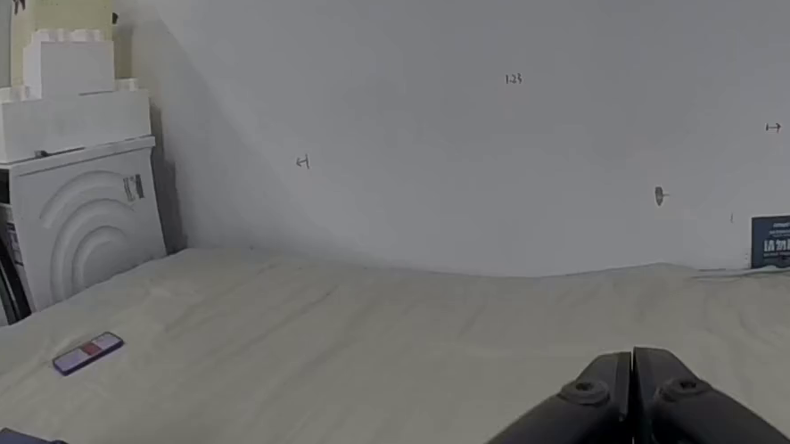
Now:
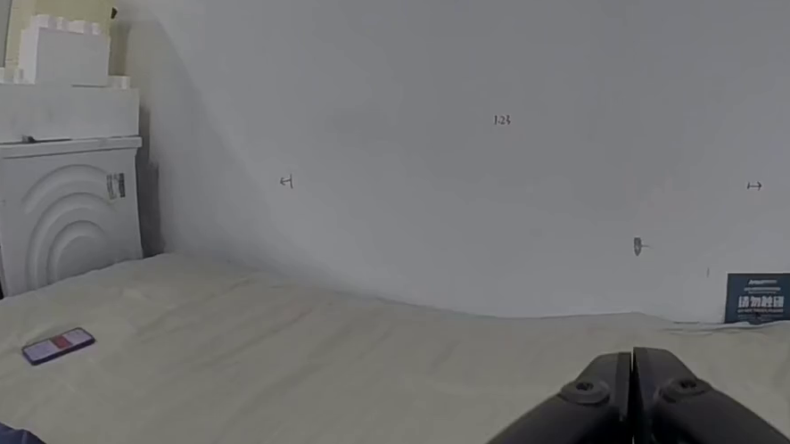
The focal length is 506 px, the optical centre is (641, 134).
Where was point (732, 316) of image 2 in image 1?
[758, 261]
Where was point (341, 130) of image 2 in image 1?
[353, 105]
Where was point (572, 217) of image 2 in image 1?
[591, 170]
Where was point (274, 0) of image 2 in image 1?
out of view
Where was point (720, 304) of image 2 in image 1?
[746, 249]
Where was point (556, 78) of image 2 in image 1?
[565, 32]
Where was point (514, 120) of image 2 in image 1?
[526, 78]
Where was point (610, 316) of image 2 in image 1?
[636, 268]
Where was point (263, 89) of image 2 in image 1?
[271, 73]
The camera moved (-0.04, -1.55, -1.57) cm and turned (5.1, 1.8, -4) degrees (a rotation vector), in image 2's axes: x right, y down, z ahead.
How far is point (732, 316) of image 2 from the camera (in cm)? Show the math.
Match in image 1: (758, 261)
Lens distortion: too large to triangulate
Depth by eye ≈ 119.7 cm
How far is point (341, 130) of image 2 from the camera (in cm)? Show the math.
Match in image 1: (353, 105)
Lens distortion: too large to triangulate
Depth by eye ≈ 118.3 cm
